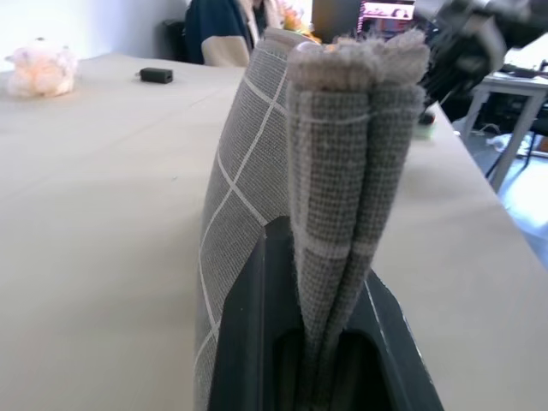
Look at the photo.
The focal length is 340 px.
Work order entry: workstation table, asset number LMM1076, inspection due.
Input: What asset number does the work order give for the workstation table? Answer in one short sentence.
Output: The asset number is LMM1076.
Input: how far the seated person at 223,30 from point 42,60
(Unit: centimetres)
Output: 51.2 cm.
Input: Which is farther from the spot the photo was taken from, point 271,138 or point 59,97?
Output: Point 59,97.
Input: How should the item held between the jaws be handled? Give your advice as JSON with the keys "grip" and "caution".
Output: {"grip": "pinch firmly enough that the soft material does not slip", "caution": "move slowly and avoid snagging or pulling the edges"}
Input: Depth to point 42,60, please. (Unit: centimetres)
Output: 51.0 cm.
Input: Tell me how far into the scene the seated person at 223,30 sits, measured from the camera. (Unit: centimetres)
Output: 89.9 cm.
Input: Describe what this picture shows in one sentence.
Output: A dark gripper holds a piece of grey checked fabric above a pale tabletop, with a person, a monitor and other items in the blurry background.
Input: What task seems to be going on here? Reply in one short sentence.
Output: A gripper seems to be picking up or moving a piece of cloth.
